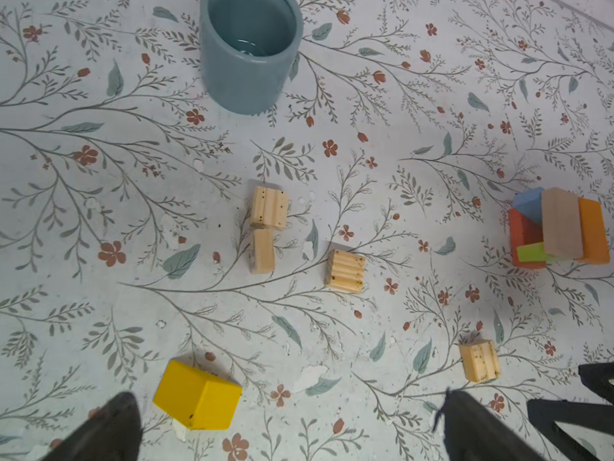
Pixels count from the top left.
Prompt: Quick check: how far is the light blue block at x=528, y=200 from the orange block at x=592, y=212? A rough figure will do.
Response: around 2 inches

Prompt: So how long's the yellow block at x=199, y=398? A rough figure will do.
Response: around 2 inches

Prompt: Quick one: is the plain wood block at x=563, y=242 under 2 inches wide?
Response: yes

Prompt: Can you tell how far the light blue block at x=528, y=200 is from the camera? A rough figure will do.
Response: around 13 inches

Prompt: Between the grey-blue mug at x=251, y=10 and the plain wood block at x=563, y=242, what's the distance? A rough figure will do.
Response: around 13 inches

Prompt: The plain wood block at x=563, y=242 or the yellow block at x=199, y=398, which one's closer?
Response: the yellow block

